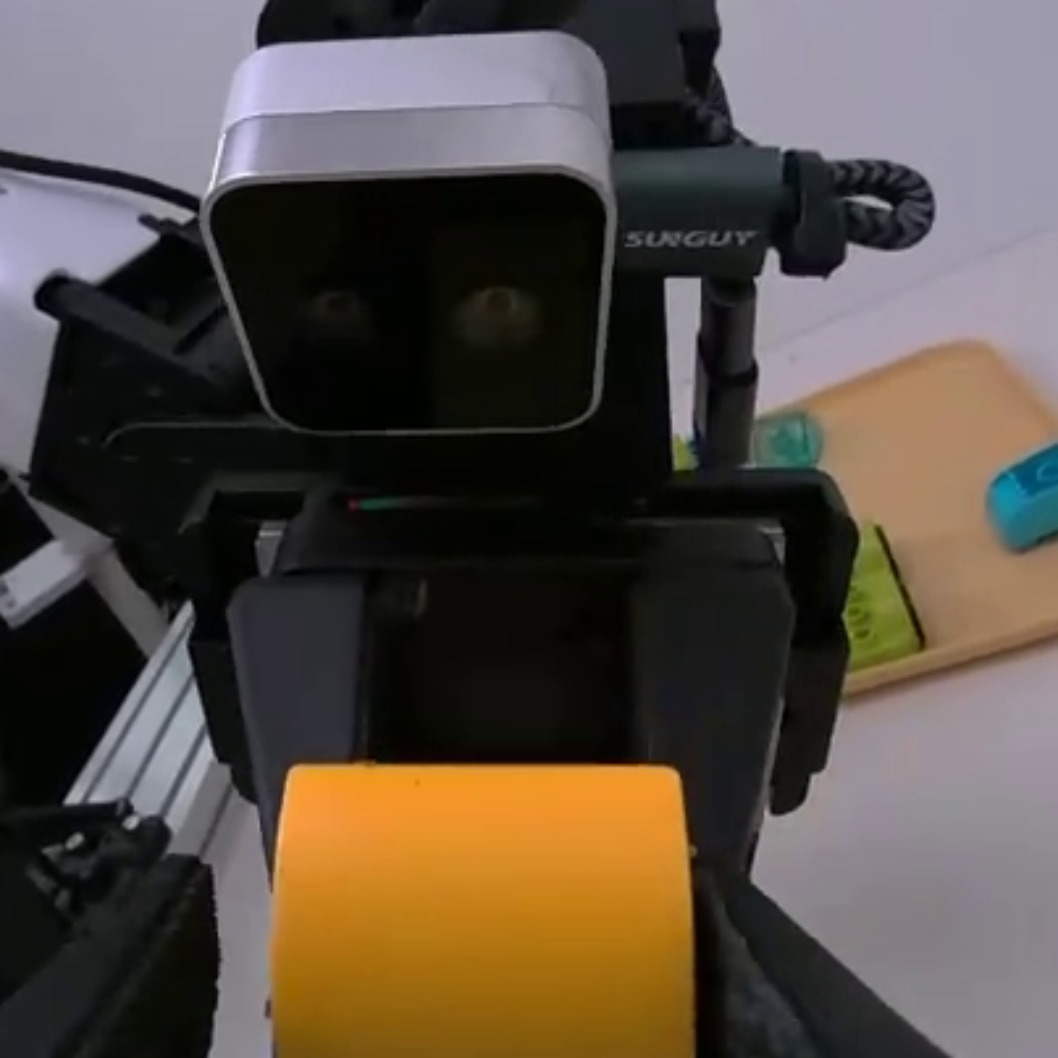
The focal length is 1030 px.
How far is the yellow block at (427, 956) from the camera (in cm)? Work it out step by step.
True size: about 3.3 cm
Opposite edges: (274, 956), (691, 956)
Size in the image = 691 - 274 = 417 px
Depth = focal length * true size / size in the image = 1030 * 3.3 / 417 = 8.2 cm
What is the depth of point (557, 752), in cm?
15.0
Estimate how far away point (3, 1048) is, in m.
0.060
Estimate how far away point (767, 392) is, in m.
0.710
